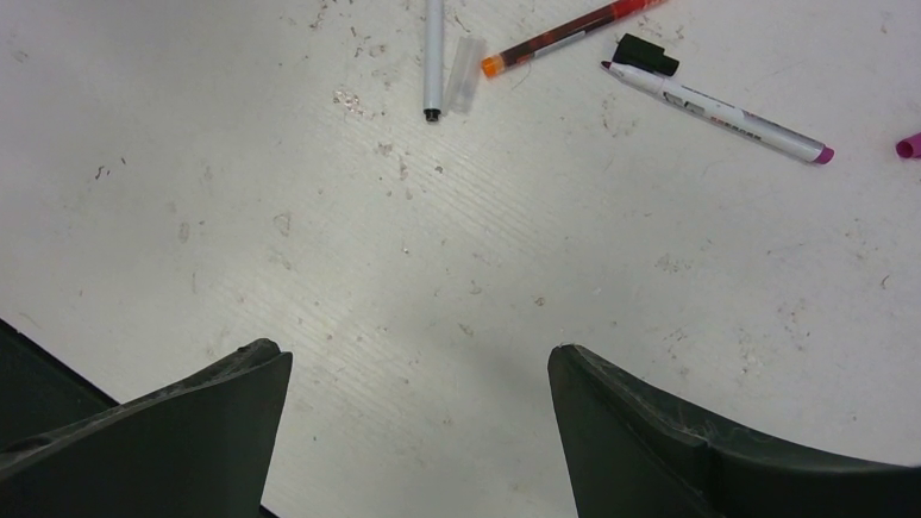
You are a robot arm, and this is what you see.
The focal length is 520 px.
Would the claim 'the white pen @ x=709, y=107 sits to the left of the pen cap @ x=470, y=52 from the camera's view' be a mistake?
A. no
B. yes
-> B
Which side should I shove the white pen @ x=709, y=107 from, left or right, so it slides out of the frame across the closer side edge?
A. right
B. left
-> B
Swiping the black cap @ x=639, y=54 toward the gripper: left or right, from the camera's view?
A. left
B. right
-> A
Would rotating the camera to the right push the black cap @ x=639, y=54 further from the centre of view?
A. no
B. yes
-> A
